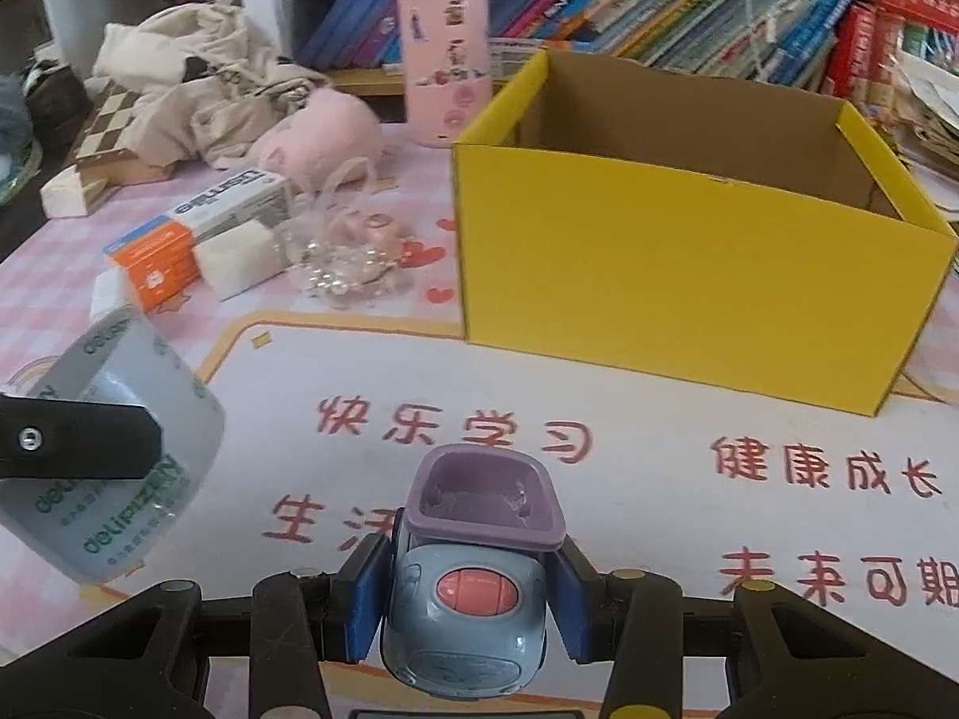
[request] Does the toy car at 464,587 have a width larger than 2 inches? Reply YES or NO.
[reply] NO.
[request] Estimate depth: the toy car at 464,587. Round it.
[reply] 5 inches.
